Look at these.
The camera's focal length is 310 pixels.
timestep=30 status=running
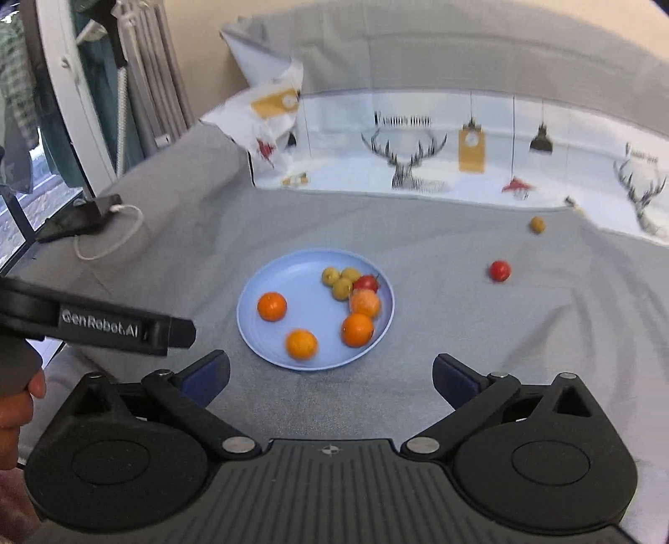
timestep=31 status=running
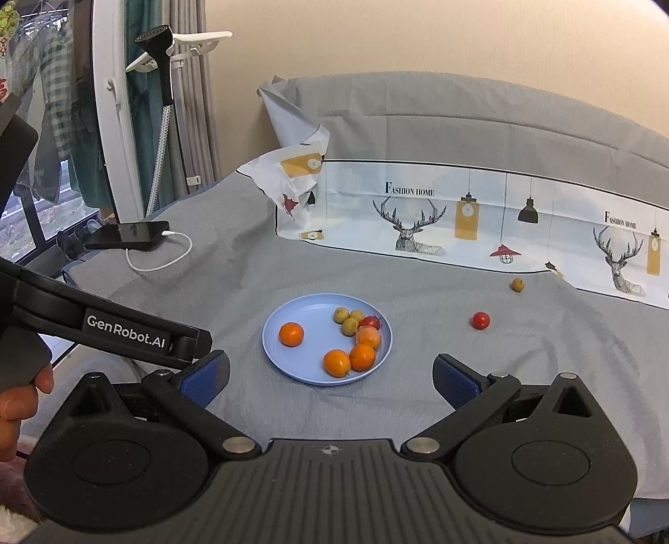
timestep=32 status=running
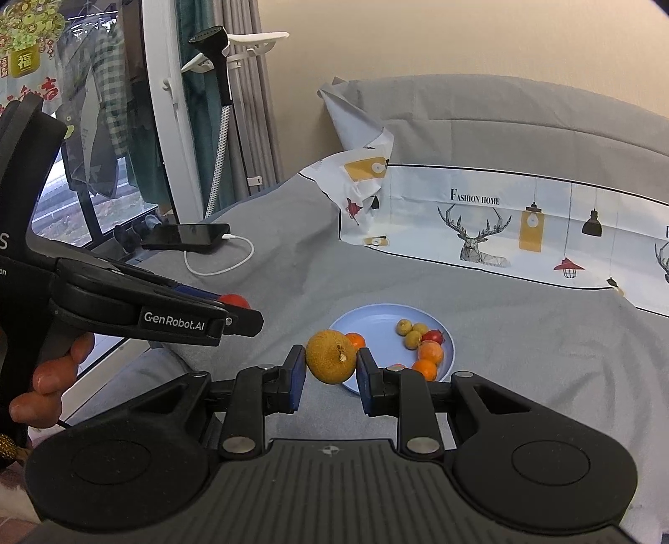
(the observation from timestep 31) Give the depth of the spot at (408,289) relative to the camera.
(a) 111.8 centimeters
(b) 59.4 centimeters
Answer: (b) 59.4 centimeters
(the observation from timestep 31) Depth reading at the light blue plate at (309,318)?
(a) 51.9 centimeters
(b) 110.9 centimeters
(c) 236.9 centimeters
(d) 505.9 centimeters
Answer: (a) 51.9 centimeters
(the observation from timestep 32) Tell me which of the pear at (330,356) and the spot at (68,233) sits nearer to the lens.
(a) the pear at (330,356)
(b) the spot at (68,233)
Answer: (a) the pear at (330,356)
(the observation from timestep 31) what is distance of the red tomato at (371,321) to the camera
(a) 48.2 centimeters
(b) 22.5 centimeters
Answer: (a) 48.2 centimeters
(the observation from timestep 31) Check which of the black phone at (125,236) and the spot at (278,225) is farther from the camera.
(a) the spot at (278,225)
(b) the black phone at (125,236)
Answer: (a) the spot at (278,225)
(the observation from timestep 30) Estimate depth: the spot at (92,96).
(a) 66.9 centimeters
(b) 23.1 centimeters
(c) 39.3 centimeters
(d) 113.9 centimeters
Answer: (a) 66.9 centimeters
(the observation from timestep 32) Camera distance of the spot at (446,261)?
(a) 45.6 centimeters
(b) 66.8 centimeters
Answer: (b) 66.8 centimeters
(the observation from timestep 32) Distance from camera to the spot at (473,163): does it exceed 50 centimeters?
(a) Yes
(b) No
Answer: (a) Yes
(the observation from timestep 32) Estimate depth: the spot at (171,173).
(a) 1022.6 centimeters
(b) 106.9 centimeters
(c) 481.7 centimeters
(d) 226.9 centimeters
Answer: (b) 106.9 centimeters
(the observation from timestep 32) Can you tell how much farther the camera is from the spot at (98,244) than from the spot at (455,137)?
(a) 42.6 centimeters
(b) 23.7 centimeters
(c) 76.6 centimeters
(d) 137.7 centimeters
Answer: (d) 137.7 centimeters
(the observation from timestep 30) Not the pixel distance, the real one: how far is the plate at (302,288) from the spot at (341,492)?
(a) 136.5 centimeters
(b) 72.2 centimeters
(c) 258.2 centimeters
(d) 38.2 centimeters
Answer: (d) 38.2 centimeters
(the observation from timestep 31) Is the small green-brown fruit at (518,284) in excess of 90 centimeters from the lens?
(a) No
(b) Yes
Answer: (a) No
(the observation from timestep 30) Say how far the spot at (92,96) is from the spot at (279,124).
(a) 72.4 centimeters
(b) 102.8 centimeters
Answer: (a) 72.4 centimeters
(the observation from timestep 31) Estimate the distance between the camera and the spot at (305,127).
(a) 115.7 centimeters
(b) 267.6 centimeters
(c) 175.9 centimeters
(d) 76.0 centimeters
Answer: (d) 76.0 centimeters
